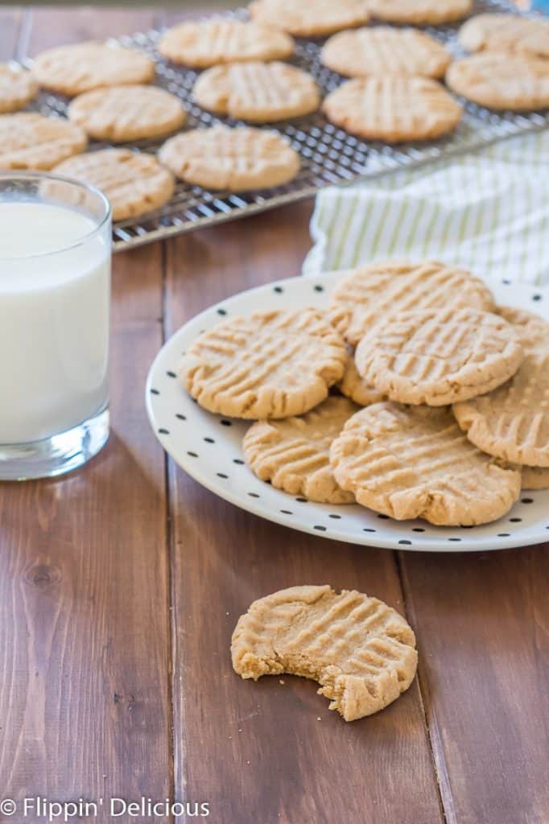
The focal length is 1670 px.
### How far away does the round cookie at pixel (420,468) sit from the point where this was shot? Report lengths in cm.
60 cm.

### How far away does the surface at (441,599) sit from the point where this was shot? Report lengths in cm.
59 cm.

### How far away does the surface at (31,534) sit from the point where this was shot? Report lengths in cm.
61 cm.

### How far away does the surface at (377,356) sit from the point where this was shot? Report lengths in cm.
63 cm.

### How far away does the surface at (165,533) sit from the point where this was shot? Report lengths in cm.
62 cm.

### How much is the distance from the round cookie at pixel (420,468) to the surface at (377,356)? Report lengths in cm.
5 cm.

